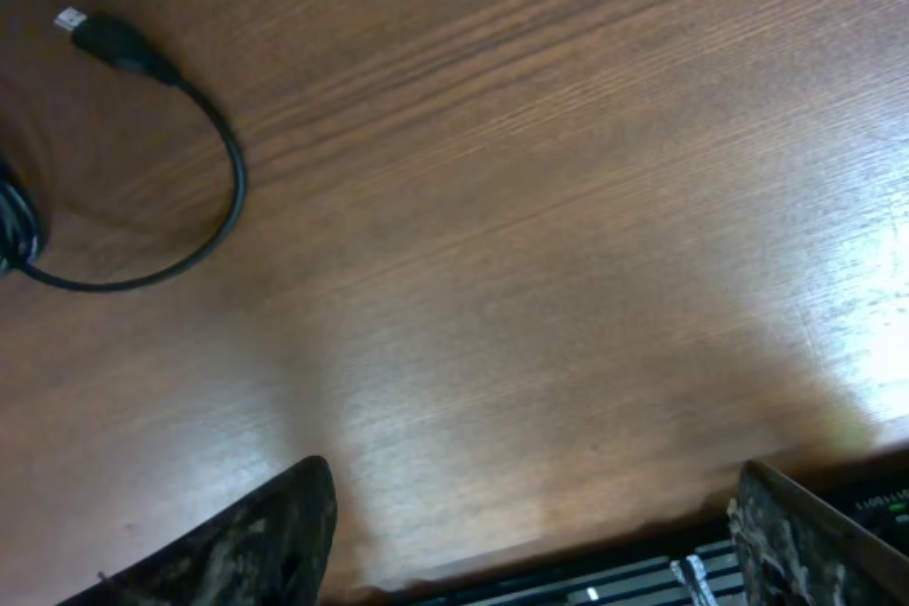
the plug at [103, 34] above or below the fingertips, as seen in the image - above
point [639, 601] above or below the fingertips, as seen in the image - below
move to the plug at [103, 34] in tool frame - 21.6 cm to the left, 7.9 cm up and 22.9 cm forward
